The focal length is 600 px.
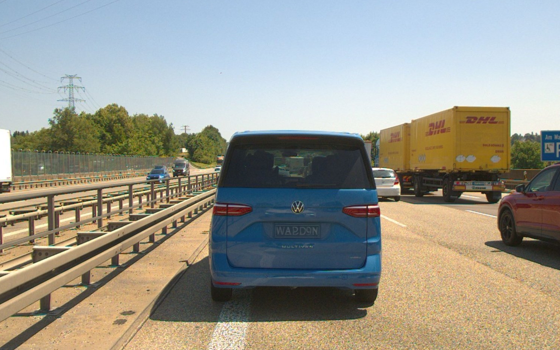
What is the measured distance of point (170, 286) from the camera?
7.41 metres

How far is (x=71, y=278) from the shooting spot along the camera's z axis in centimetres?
547

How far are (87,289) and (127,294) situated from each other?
59 centimetres

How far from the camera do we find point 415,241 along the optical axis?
12.5 metres

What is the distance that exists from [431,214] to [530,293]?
12.2 m

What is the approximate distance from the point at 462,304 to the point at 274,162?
261 cm

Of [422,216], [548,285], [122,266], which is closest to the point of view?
[548,285]

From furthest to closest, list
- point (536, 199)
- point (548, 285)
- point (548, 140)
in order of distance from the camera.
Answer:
point (548, 140), point (536, 199), point (548, 285)

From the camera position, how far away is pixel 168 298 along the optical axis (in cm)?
681

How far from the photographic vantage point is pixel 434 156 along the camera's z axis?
29.1 metres

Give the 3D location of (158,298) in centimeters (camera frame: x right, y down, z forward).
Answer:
(-132, 127, 662)

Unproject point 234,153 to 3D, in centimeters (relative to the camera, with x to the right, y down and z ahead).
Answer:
(-47, -21, 624)

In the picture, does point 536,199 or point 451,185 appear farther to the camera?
point 451,185

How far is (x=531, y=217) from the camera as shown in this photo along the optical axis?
36.7 ft

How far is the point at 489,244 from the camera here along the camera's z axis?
39.8ft

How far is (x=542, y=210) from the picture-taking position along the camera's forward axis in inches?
424

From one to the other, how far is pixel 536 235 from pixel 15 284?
957 centimetres

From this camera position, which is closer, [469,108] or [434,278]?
[434,278]

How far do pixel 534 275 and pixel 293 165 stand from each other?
4.43 metres

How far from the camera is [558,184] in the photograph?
1035 cm

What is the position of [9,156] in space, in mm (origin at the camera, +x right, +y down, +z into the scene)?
(-15878, -1068, 35851)

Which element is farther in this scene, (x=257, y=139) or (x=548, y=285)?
(x=548, y=285)

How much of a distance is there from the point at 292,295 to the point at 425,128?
1015 inches
